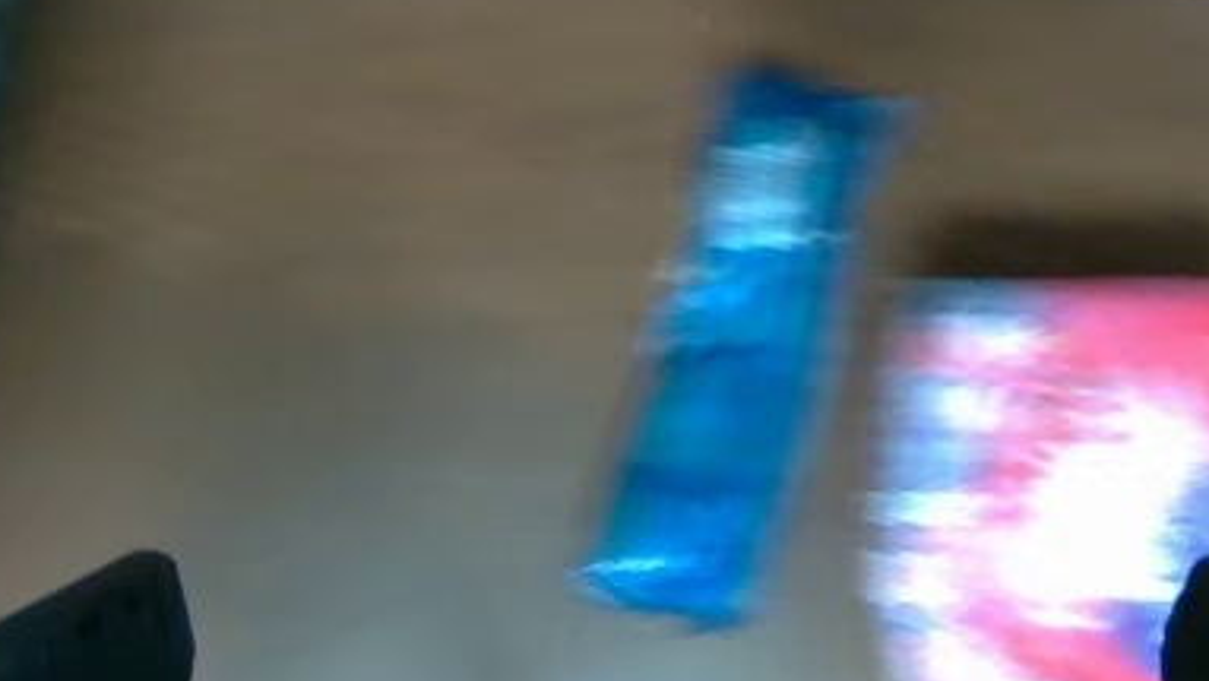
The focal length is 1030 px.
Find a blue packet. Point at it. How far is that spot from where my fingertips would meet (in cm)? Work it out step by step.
Where the fingertips would meet: at (663, 613), depth ≈ 9.5 cm
Blue packet: at (739, 356), depth ≈ 35.8 cm
Forward = object depth - fingertip depth = 35.8 - 9.5 = 26.3 cm
Right of the fingertips ≈ 2.4 cm
Down from the fingertips ≈ 0.4 cm
Distance = √(forward² + right² + down²) = √(26.3² + 2.4² + 0.4²) = 26.4 cm
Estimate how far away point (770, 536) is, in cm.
34.7
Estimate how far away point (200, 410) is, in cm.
38.0
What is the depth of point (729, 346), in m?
0.361
